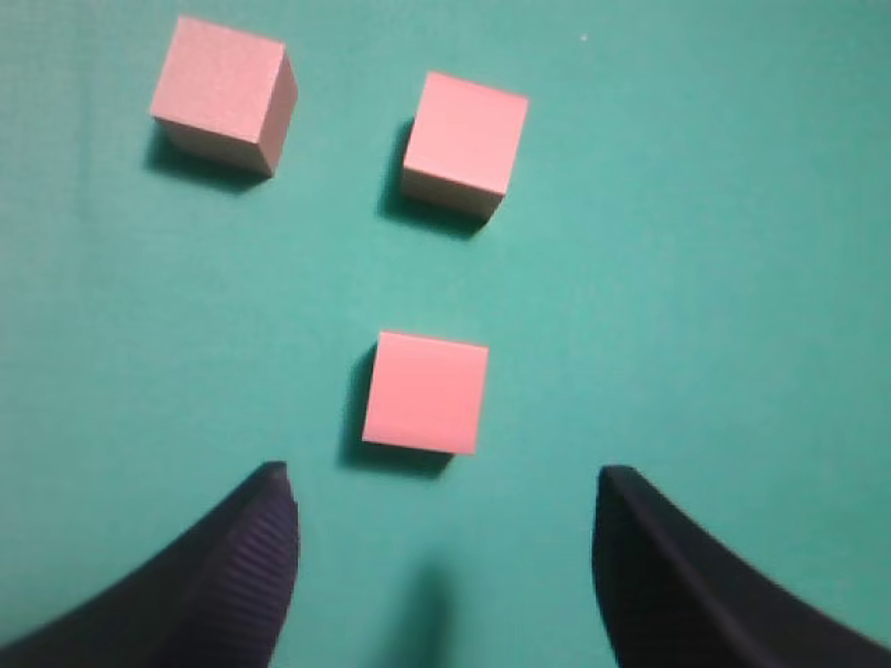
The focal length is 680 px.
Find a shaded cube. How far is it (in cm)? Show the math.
Pixel: (468, 124)
Opposite edges: (446, 205), (480, 86)
Size in the image = sqrt((480 - 446)^2 + (205 - 86)^2) = 124 px
Physical size ≈ 3.8 cm
Distance from the camera = focal length * physical size / size in the image = 680 * 3.8 / 124 = 20.8 cm
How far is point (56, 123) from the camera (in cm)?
22.0
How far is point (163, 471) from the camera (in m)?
0.203
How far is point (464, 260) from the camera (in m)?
0.223
